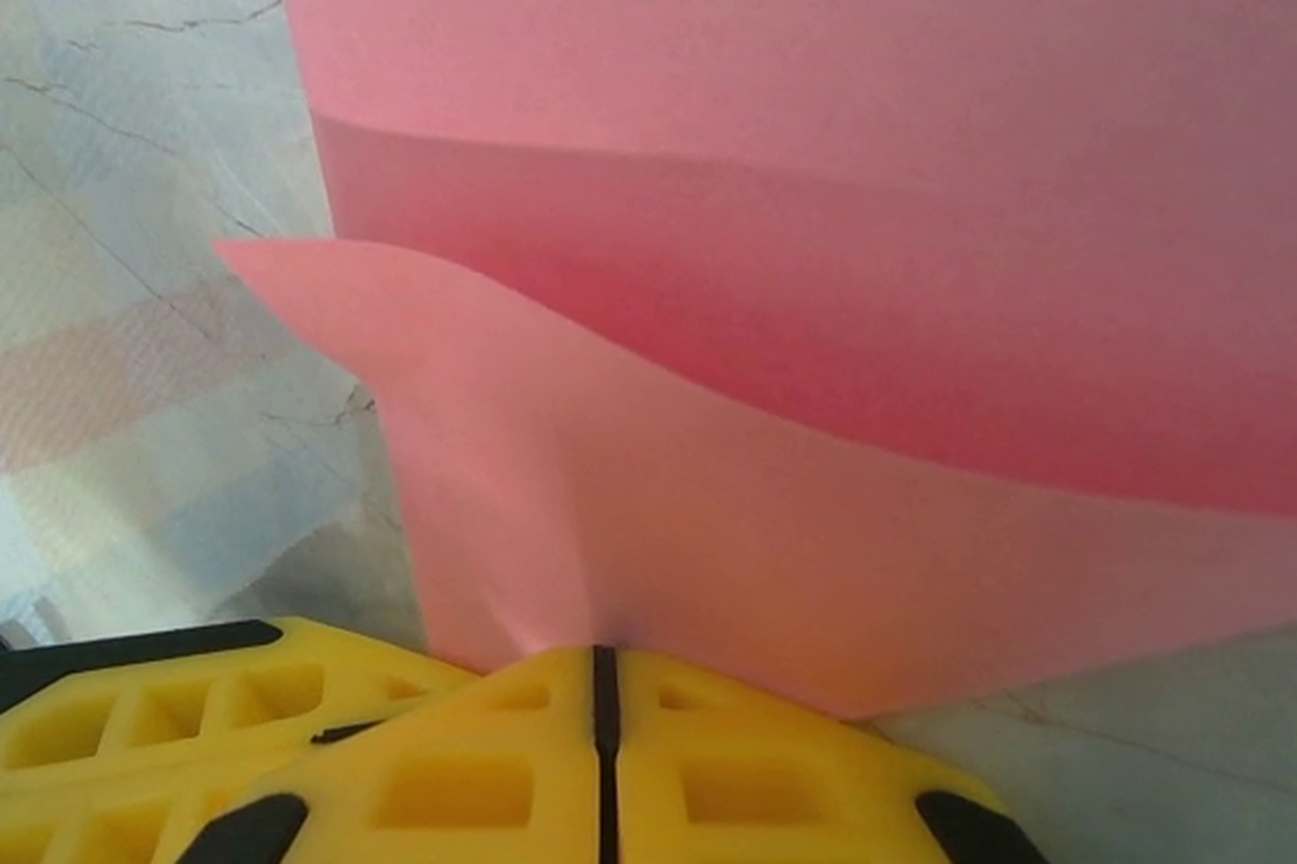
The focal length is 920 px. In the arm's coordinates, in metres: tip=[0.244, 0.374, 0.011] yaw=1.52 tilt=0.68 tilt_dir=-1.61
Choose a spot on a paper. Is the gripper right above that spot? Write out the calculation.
Paper: pixel (839, 68)
Going straight down, the gripper lands at: (622, 682)
Offset right in the image ≈ 0.018 m
Offset up in the image ≈ 0.063 m
Image right, in the arm's axes = (cos(yaw), sin(yaw)) = (cos(1.52), sin(1.52)) = (0.051, 0.999)
Image up, in the arm's axes = (-sin(yaw), cos(yaw)) = (-0.999, 0.051)
Move = offset right · image right + offset up · image up = 0.018 · (0.051, 0.999) + 0.063 · (-0.999, 0.051) = (-0.062, 0.021) m
New position = tip + move = (0.244, 0.374) + (-0.062, 0.021) = (0.182, 0.395) m
Length of the move = √((-0.062)² + 0.021²) = 0.065 m
Lined up (within 0.02 m)? 0.065 ≥ 0.02, so no
